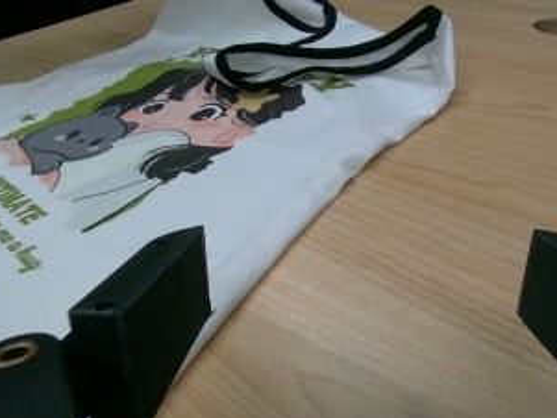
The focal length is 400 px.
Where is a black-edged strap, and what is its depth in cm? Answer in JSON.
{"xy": [254, 67], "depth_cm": 30.0}
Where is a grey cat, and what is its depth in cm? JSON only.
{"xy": [78, 137], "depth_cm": 26.6}
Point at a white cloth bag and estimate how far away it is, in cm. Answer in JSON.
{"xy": [228, 154], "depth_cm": 23.4}
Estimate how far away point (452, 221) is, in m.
0.181
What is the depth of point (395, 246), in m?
0.171
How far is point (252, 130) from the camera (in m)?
0.253
